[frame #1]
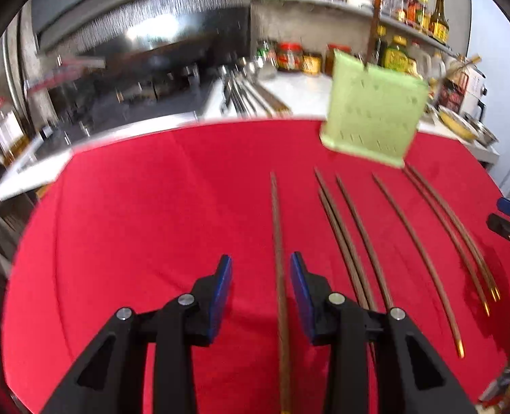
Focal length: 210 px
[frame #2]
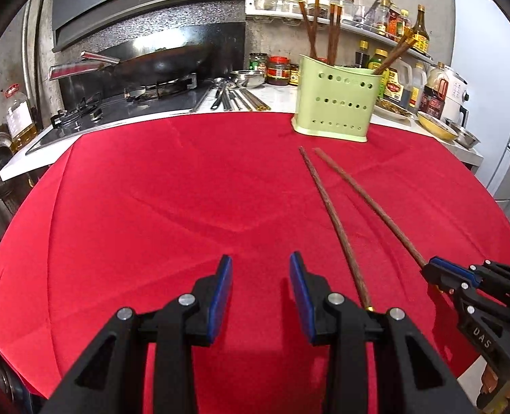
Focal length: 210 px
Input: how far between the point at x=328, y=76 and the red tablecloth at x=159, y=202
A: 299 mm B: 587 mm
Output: A
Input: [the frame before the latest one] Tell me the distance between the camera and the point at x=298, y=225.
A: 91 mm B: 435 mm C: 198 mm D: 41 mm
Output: C
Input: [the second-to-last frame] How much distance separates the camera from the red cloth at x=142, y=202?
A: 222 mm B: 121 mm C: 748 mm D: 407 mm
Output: A
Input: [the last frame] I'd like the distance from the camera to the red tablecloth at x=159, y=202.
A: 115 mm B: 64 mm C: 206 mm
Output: C
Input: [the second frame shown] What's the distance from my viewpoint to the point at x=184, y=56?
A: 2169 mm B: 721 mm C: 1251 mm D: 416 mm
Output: D
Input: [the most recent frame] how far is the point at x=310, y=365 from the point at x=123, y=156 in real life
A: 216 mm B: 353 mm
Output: B
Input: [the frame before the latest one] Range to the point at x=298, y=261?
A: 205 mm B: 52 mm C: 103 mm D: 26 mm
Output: C
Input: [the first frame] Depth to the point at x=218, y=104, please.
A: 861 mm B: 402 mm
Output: B
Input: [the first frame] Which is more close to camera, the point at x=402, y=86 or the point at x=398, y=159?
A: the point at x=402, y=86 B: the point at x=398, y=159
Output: A
